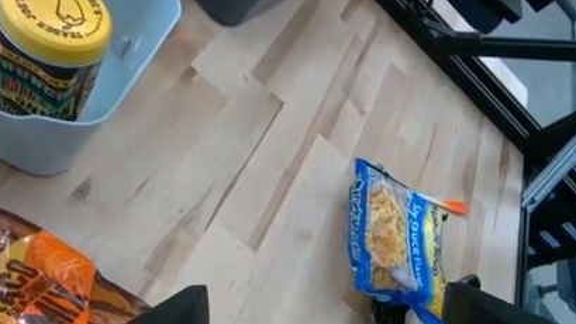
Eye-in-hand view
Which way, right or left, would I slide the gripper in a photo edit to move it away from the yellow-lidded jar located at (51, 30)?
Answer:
right
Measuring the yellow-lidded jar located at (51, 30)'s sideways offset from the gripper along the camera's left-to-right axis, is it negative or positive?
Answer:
negative
